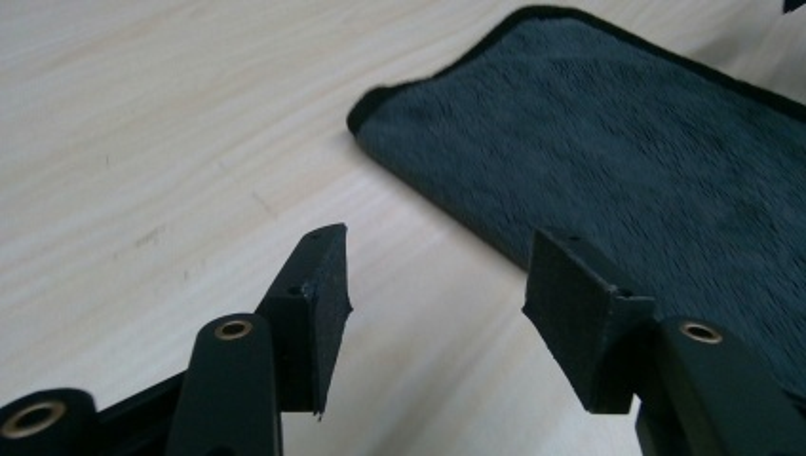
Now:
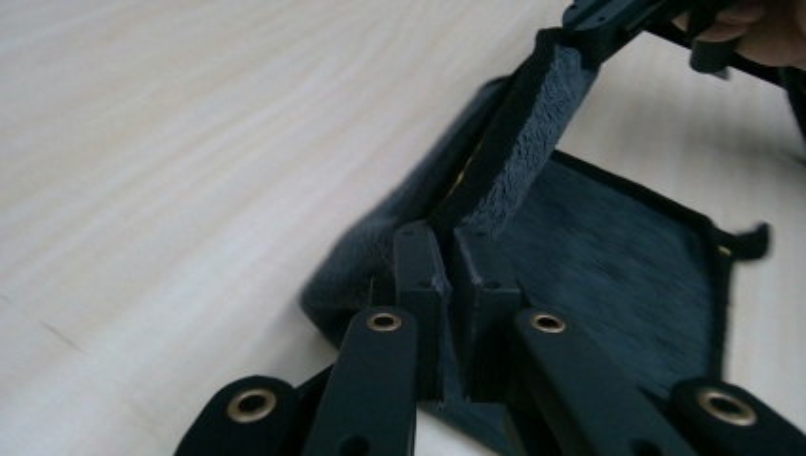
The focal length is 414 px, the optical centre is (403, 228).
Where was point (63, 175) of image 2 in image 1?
[272, 80]
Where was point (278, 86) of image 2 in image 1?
[460, 21]
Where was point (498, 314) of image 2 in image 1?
on the gripper
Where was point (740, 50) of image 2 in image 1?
out of view
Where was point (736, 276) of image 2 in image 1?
out of view
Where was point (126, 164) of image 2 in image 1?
[322, 76]
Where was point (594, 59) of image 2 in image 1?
moved
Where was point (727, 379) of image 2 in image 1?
out of view
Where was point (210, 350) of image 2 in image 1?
[391, 243]
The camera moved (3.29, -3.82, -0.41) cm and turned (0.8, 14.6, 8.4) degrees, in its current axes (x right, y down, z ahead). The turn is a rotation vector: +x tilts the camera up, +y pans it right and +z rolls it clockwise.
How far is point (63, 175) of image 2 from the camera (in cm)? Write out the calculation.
In image 1: (272, 80)
Lens distortion: small
Corrected for the turn = (272, 80) rotated by (-0.8, -14.6, -8.4) degrees = (120, 99)
Parallax in y = 99 − 175 = -76 px
Pixels from centre = 99 − 228 = -129 px
Depth = (focal length × move down − pixels from centre × move ahead) / parallax = (414 × (-3.82) − (-129) × (-0.41)) / (-76) = (-1581.48 − 52.89) / (-76) = -1634.37 / (-76) = 21.5 cm
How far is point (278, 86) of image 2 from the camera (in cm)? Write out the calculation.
In image 1: (460, 21)
Lens distortion: small
Corrected for the turn = (460, 21) rotated by (-0.8, -14.6, -8.4) degrees = (324, 28)
Parallax in y = 28 − 86 = -58 px
Pixels from centre = 28 − 228 = -200 px
Depth = (focal length × move down − pixels from centre × move ahead) / parallax = (414 × (-3.82) − (-200) × (-0.41)) / (-58) = (-1581.48 − 82) / (-58) = -1663.48 / (-58) = 28.7 cm
